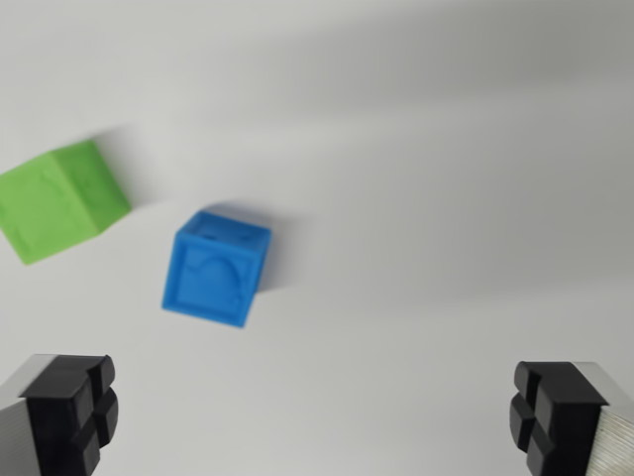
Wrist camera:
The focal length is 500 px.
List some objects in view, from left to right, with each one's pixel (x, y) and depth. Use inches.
1. green cube block: [56, 200], 11.9 in
2. blue cube block: [217, 263], 12.3 in

